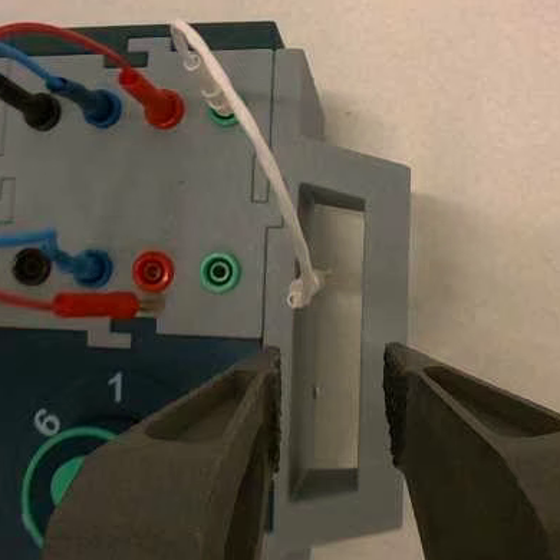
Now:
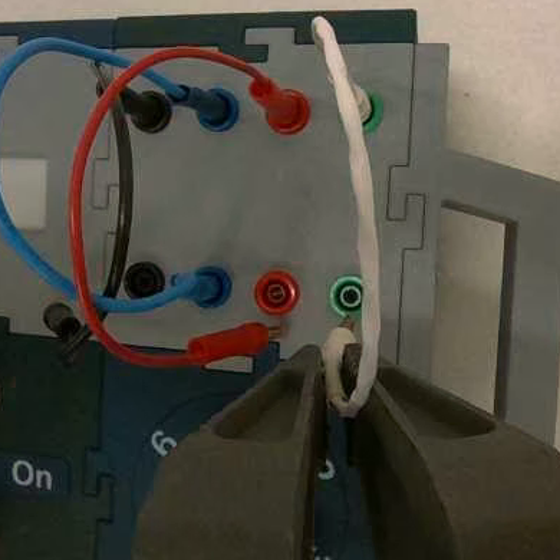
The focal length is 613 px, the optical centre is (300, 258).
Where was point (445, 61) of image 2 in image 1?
[305, 66]
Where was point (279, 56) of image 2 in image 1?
[157, 62]
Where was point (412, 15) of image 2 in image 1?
[273, 26]
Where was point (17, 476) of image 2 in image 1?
out of view
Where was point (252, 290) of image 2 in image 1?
[130, 270]
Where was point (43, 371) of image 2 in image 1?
out of view
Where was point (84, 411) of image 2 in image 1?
out of view
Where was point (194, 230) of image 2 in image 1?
[79, 217]
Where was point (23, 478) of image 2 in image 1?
out of view
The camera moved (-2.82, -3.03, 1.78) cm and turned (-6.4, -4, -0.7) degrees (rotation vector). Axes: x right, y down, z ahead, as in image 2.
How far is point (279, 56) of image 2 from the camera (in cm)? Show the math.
In image 1: (157, 62)
Lens distortion: small
With the camera's turn undone = (157, 62) rotated by (6.4, 4, 0.7) degrees = (199, -15)
Disparity in x = 199 - 279 = -80 px
Pixels from centre = 199 - 300 = -101 px
Depth = (focal length × move right - pixels from centre × move ahead) / disparity = (613 × (-2.82) - (-101) × 1.78) / (-80) = (-1728.66 - (-179.78)) / (-80) = -1548.88 / (-80) = 19.4 cm
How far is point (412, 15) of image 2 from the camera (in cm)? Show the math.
In image 1: (273, 26)
Lens distortion: small
With the camera's turn undone = (273, 26) rotated by (6.4, 4, 0.7) degrees = (319, -56)
Disparity in x = 319 - 412 = -93 px
Pixels from centre = 319 - 300 = 19 px
Depth = (focal length × move right - pixels from centre × move ahead) / disparity = (613 × (-2.82) - 19 × 1.78) / (-93) = (-1728.66 - 33.82) / (-93) = -1762.48 / (-93) = 19.0 cm
